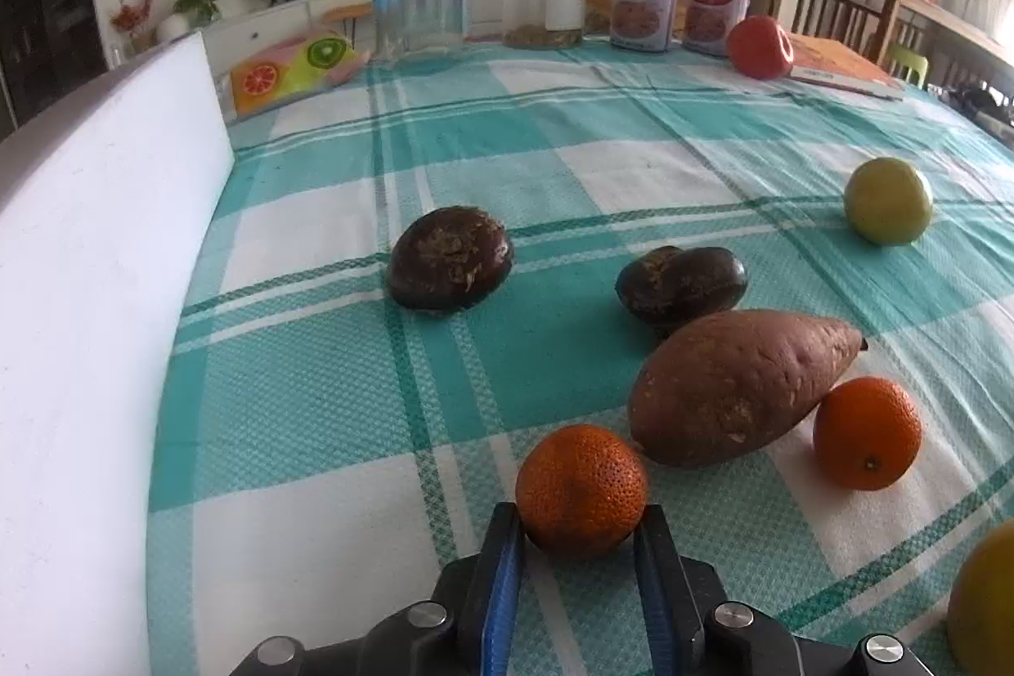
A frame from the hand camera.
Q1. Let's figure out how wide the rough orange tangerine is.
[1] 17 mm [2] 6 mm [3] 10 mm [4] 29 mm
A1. 4

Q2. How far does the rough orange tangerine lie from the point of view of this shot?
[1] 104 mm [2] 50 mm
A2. 1

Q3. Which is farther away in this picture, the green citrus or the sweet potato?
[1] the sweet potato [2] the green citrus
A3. 2

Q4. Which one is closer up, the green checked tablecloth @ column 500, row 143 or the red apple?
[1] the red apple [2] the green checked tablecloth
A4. 2

